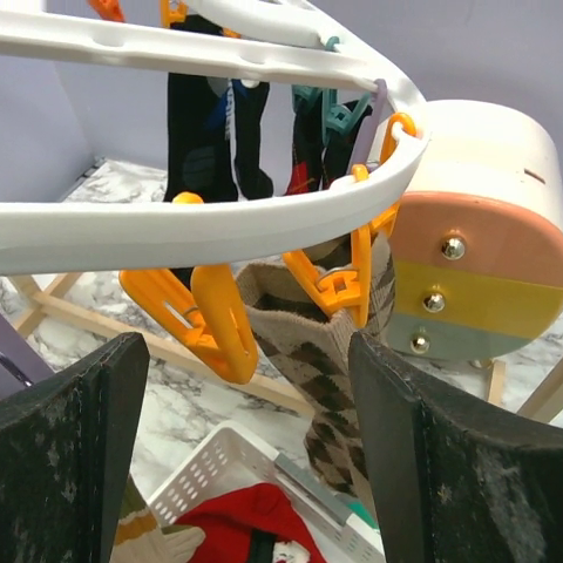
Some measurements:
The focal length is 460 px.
Operator: If the gripper must move toward the teal clip at (338, 120), should it shift left or right in the camera image?
Robot: right
Operator: A curtain drawn sideways across the camera's view hides the orange clip at (205, 317) sooner than the teal clip at (338, 120). Was it drawn from the left or right?
Robot: left
